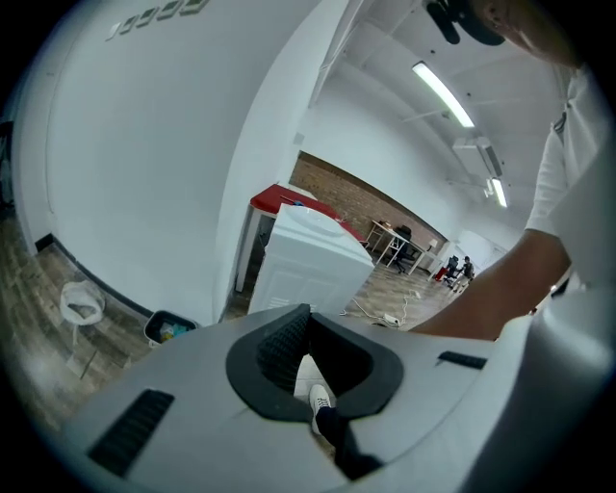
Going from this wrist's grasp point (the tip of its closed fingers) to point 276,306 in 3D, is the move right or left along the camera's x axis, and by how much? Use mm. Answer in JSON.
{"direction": "left", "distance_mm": 96}

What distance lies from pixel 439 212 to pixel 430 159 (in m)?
1.501

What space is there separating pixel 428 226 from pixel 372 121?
10.283ft

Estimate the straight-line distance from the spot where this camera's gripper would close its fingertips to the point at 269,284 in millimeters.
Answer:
256

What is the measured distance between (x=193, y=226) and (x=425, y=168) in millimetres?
4192

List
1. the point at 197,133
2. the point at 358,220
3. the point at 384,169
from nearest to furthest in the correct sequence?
the point at 197,133 → the point at 384,169 → the point at 358,220

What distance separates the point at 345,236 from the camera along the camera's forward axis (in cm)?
43.2

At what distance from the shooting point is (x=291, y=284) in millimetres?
349

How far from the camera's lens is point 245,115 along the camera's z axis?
0.895 feet

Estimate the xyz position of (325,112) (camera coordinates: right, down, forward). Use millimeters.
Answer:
(306, -2321, 2079)

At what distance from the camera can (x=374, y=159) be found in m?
2.536

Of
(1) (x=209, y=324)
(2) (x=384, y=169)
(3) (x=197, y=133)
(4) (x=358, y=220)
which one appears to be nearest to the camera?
(3) (x=197, y=133)

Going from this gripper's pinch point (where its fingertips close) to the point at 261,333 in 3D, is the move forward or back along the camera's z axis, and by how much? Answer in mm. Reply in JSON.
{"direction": "back", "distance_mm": 46}

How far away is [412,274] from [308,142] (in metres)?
3.892

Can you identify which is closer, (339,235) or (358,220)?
(339,235)

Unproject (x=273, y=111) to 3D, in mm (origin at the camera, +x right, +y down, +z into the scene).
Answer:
(-137, -517, 452)

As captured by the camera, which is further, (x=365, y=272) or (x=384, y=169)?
(x=384, y=169)

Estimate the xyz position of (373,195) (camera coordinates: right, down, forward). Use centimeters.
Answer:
(142.9, -101.1, 295.7)

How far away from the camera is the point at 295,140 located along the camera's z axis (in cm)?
215.6

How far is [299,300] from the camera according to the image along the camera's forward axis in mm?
379

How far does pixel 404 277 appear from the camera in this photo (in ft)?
9.451

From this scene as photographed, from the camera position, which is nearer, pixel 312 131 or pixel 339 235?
pixel 339 235

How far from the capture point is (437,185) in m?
2.847

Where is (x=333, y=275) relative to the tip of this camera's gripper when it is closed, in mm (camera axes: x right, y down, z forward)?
(54, 31, 244)

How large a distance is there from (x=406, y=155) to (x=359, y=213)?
167.8 cm

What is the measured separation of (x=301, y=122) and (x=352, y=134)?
0.964 metres

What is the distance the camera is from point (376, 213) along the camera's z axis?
3.154 metres
